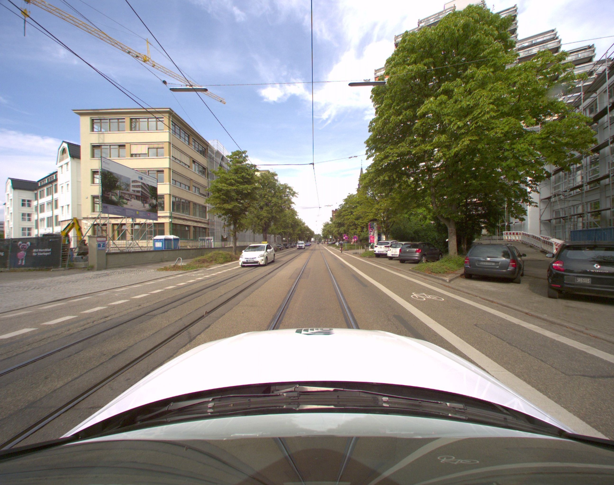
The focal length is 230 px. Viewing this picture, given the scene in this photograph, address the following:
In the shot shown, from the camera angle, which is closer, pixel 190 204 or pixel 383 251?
pixel 383 251

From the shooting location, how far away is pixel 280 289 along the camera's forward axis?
742 cm

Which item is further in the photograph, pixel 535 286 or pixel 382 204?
pixel 382 204

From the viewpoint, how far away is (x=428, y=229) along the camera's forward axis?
26.9 m

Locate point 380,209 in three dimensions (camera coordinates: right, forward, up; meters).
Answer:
(8.17, 26.97, 3.66)

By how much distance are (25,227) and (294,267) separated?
95145mm

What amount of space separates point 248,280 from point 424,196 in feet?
46.6

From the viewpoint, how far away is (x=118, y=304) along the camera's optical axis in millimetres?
5941

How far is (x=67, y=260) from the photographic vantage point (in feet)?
50.3

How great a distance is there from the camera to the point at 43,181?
63480 millimetres

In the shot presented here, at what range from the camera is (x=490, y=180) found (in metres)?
14.5

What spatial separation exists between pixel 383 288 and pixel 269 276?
16.5 feet

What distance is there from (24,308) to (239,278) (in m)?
5.90

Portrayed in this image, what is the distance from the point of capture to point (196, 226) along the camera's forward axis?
4172 cm

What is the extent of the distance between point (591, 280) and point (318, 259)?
1586cm

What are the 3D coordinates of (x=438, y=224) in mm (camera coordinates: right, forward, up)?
(11117, 20127, 1466)

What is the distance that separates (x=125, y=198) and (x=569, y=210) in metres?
37.2

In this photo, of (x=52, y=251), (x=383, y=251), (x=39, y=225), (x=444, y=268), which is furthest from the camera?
(x=39, y=225)

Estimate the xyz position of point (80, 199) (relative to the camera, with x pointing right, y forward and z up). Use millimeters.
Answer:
(-42506, 42303, 7662)

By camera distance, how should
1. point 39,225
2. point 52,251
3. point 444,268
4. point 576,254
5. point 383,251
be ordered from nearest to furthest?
point 576,254 → point 444,268 → point 52,251 → point 383,251 → point 39,225

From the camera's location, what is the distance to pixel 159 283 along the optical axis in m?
9.59

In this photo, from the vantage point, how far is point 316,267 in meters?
14.0

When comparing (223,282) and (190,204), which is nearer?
(223,282)
